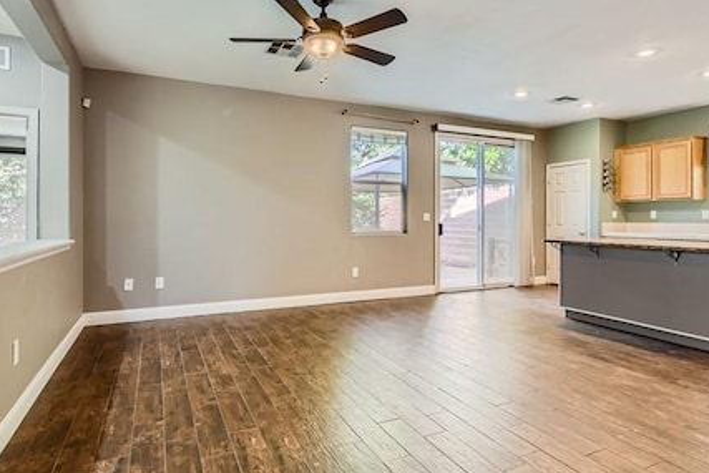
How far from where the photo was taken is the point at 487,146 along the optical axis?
23.1ft

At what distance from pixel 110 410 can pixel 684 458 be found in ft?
9.83

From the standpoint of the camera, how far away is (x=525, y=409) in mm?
2653

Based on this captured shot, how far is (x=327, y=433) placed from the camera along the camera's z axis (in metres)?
2.40

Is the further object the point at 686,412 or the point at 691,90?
the point at 691,90

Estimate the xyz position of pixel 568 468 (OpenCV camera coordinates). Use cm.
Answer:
(96, 103, 202)

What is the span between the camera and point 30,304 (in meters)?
2.84

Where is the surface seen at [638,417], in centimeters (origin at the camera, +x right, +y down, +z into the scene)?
(159, 100, 251)

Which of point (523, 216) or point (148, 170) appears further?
point (523, 216)

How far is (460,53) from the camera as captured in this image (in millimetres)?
4064

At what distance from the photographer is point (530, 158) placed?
23.7ft

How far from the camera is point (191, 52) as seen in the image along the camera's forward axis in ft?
13.6

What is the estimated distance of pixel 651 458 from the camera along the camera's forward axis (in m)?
2.08

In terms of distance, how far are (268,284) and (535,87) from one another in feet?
12.7

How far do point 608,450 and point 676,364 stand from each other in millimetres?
1716

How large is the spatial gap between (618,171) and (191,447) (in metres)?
6.81

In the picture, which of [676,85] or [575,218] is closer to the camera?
[676,85]

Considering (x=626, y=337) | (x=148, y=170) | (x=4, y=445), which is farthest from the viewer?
(x=148, y=170)

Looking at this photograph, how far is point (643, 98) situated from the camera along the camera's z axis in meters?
5.47

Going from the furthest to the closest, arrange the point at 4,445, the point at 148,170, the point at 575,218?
1. the point at 575,218
2. the point at 148,170
3. the point at 4,445

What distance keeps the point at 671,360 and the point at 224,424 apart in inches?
129

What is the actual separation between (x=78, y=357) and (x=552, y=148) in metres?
6.99

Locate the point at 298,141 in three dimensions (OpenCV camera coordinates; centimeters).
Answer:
(-69, -118, 558)
